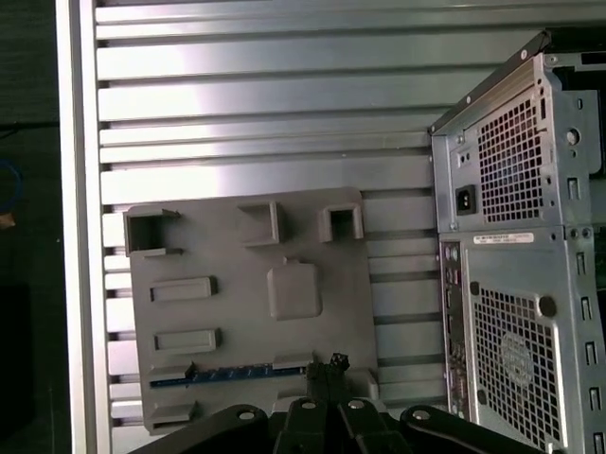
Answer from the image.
the surface at 154,180 distance from viewpoint: 35.1 cm
the surface at 356,290 distance to camera: 34.6 cm
Euclidean the surface at 579,392–the surface at 243,274: 25.1 cm
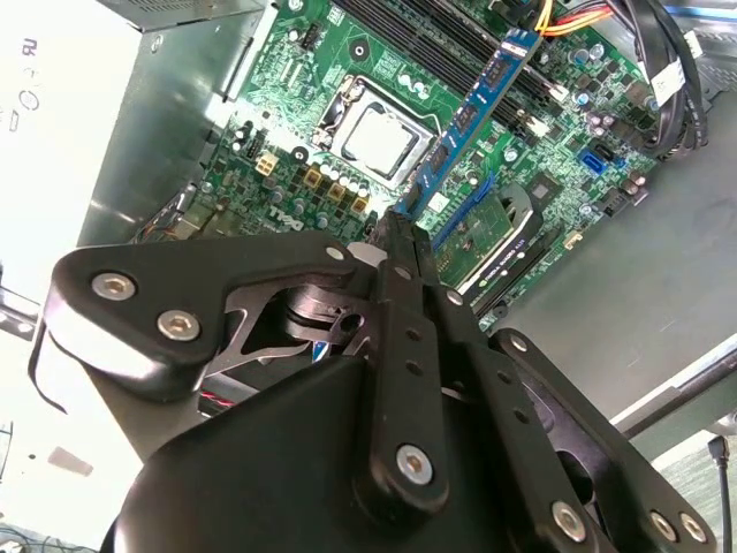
the surface at 134,81 distance from viewpoint: 15.0 cm
the surface at 343,77 distance to camera: 27.2 cm
Euclidean the surface at 522,204–the surface at 134,81: 19.4 cm
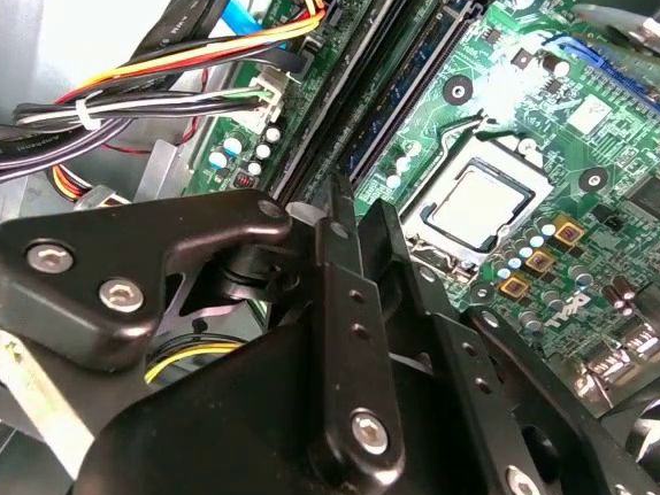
the surface at 361,430 distance from viewpoint: 6.5 cm
the surface at 382,162 distance to camera: 20.2 cm
Euclidean the surface at 219,68–the surface at 13,97: 10.9 cm
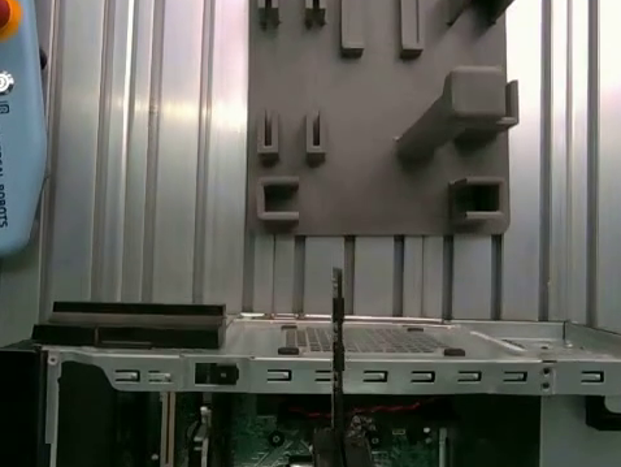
the surface at 534,441 distance from viewpoint: 25.8 cm
the surface at 105,181 distance to camera: 40.2 cm
Euclidean the surface at 594,337–the surface at 534,441: 13.8 cm
